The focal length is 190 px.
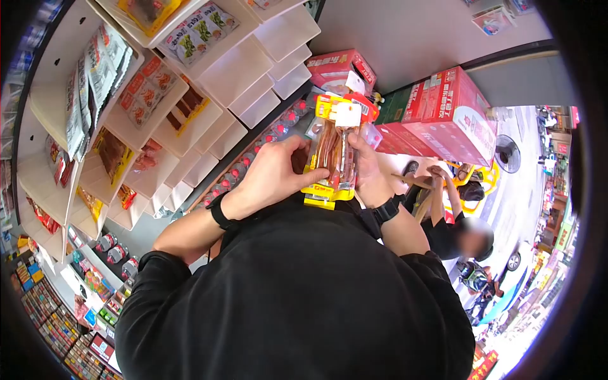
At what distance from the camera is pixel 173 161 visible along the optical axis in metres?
0.58

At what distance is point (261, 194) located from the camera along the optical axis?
287 mm

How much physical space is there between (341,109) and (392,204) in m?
0.22

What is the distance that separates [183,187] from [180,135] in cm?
47.1

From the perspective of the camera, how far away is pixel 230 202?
292 mm

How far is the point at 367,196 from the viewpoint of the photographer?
37.3 cm

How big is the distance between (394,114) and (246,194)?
956mm

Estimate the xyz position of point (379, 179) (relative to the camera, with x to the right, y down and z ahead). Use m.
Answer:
(0.185, 0.014, 0.363)

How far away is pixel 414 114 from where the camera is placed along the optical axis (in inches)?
28.74

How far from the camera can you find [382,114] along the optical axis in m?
0.99

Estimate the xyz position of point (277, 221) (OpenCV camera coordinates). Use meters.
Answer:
(-0.018, 0.084, 0.328)

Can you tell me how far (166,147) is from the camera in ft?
1.95

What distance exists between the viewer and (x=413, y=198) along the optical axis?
4.427ft

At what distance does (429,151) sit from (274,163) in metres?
1.11

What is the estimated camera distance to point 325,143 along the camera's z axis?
320 millimetres

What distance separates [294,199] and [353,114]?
0.641ft

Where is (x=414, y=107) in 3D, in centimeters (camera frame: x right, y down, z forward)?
(59.8, -30.8, 73.5)

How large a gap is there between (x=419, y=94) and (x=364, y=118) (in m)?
0.68
